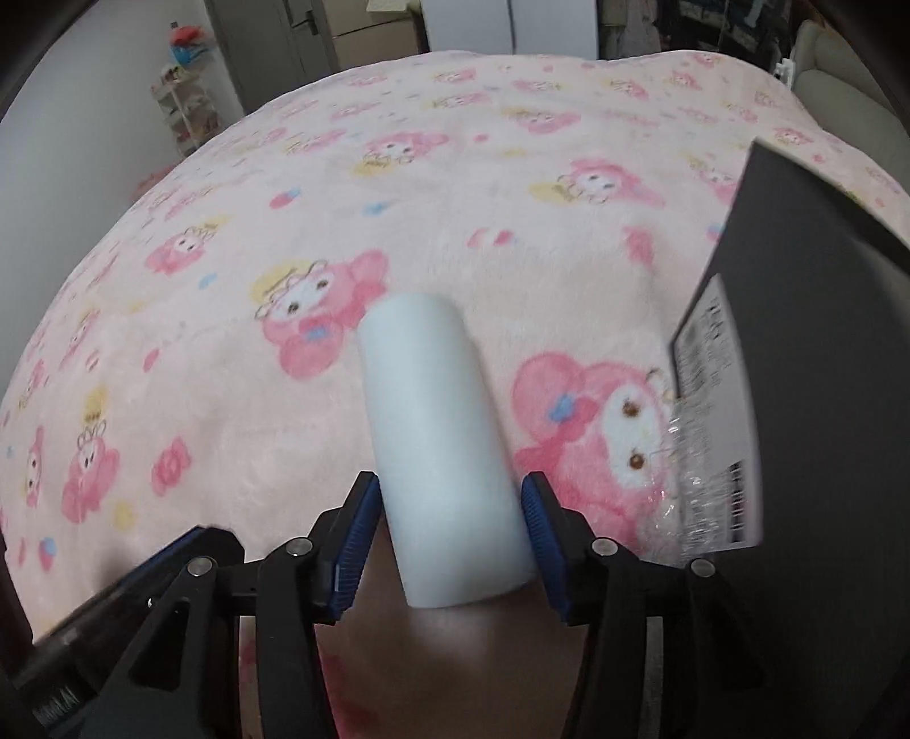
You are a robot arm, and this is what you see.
**Question:** how wide the white roll at (450, 493) is?
**Answer:** 1.6 inches

**Question:** Work out whether the pink cartoon-print blanket at (185, 386) or the white roll at (450, 493) is the more distant one.
**Answer:** The pink cartoon-print blanket

**Question:** Between the pink cartoon-print blanket at (185, 386) and the white roll at (450, 493), how far is it?
**Answer:** 6.5 inches

